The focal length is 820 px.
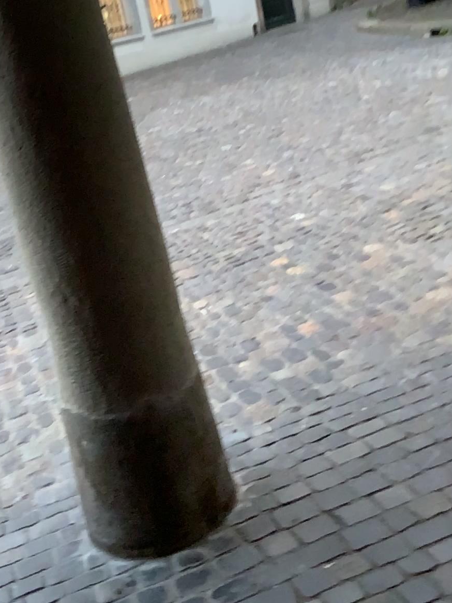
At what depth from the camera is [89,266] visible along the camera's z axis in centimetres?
207

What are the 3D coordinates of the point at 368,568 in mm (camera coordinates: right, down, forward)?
(341, 639, 2074)

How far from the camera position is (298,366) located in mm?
3203

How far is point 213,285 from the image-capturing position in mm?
4305

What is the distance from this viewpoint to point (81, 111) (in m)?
1.95

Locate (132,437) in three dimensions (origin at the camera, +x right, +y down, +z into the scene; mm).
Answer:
(-252, 360, 2228)

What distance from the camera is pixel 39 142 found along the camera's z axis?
1968mm

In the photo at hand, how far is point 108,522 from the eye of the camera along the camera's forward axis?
7.67ft

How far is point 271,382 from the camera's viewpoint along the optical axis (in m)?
3.13

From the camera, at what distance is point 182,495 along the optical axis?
7.57 ft

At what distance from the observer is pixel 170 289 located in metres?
2.22

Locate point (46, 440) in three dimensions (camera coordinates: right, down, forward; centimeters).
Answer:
(-68, 53, 315)

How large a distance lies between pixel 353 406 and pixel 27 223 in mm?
1318
